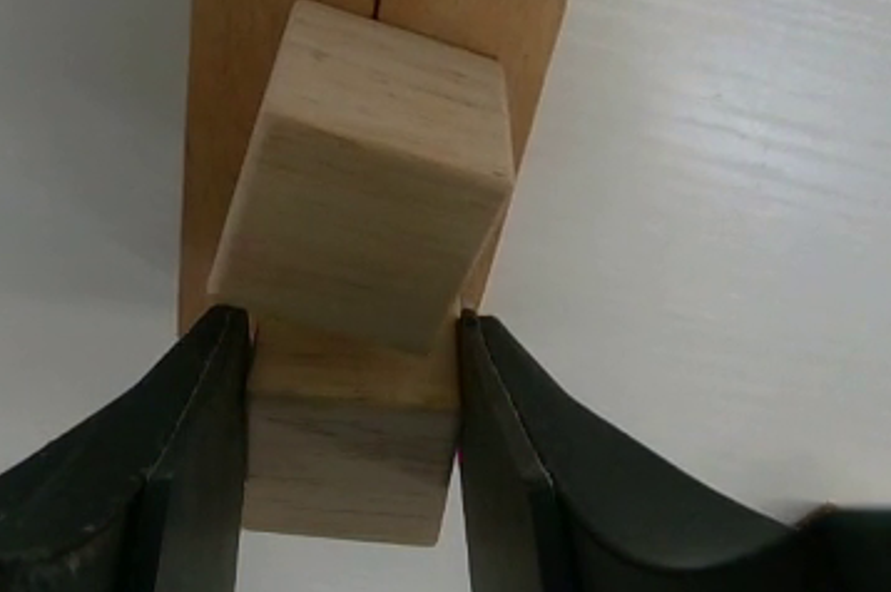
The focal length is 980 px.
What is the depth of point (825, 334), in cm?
17.3
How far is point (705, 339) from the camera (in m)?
0.176
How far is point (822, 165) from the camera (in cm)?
15.2
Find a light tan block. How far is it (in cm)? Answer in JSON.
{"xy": [379, 167], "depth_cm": 10.7}
